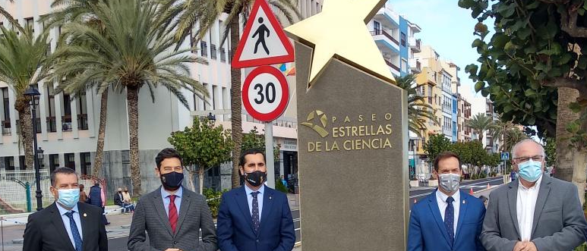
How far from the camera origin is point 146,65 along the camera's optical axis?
31.0 metres

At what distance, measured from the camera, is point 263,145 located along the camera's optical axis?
36228mm

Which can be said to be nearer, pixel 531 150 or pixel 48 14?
pixel 531 150

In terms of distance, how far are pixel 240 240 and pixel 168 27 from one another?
30.7m

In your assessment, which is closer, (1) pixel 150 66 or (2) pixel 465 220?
(2) pixel 465 220

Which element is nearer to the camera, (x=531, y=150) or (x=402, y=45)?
(x=531, y=150)

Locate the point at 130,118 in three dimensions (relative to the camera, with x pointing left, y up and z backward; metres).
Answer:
(8.22, 0.33, -32.36)

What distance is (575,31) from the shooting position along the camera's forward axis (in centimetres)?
664

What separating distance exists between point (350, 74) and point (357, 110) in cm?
29

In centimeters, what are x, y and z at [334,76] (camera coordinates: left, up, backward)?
(-33, 39, -511)

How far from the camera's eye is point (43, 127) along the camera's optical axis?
136 feet

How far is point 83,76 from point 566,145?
83.7ft

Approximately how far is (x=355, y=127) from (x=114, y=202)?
32078 mm

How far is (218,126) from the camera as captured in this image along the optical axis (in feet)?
115

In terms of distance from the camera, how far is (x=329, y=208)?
16.5 feet

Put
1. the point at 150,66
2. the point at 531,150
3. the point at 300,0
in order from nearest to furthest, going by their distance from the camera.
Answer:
the point at 531,150, the point at 150,66, the point at 300,0

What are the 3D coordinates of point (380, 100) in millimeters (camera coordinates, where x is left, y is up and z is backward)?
(-679, 195, -4951)

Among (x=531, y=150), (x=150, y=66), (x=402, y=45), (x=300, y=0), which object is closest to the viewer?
(x=531, y=150)

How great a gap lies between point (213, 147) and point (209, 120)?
4.28 metres

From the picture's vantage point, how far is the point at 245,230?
16.3 ft

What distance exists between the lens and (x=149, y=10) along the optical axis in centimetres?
2975

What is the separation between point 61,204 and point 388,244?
8.05 feet

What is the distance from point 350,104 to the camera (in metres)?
5.05
